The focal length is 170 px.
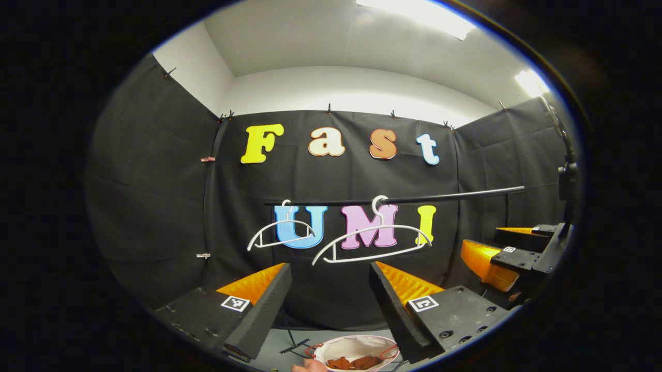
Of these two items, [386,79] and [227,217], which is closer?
[227,217]

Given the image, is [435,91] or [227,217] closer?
[227,217]

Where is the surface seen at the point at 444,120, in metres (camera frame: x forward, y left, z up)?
(1.209, -1.124, 0.765)

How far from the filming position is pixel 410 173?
41.60 inches

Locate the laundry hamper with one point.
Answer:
[356, 345]

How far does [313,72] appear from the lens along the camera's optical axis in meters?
1.347

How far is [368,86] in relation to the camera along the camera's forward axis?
4.313 feet

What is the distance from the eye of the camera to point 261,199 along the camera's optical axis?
3.234ft

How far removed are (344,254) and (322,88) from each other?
62.38 inches

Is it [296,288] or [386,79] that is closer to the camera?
[296,288]

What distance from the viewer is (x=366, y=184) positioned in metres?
1.033

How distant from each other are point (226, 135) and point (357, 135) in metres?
1.001

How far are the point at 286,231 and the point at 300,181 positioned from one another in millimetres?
370

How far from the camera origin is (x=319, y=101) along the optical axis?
1.252m

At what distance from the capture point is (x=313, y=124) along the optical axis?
43.53 inches

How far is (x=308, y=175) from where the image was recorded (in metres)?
1.034

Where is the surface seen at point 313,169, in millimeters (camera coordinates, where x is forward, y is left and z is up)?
(1043, 111, 139)

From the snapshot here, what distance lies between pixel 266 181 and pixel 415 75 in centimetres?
223.6

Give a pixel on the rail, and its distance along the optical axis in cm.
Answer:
(398, 200), 42.6 cm
